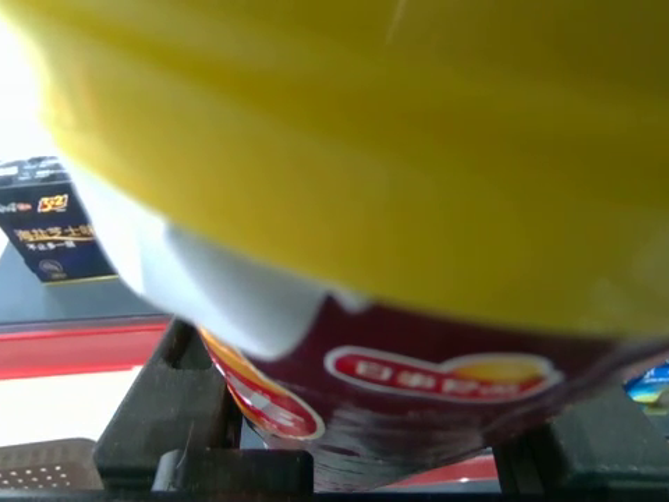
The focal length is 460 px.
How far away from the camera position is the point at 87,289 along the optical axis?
0.374 m

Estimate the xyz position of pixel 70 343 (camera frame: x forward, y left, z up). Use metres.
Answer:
(0.356, 0.212, -0.074)

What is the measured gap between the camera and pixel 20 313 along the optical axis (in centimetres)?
35.9

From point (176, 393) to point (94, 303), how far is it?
1.106 ft

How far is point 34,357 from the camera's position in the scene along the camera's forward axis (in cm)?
35.7

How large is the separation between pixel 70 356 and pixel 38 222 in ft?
0.363

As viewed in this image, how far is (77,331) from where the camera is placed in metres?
0.354

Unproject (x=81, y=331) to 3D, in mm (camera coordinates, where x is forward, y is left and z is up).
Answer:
(354, 202, -64)

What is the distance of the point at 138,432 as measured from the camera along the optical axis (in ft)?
0.232

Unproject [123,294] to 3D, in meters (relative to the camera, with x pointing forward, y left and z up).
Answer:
(0.374, 0.177, -0.037)

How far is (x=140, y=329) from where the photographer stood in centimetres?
35.9

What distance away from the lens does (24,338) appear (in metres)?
0.350

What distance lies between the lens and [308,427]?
6.8 centimetres

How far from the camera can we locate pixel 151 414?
2.89 inches
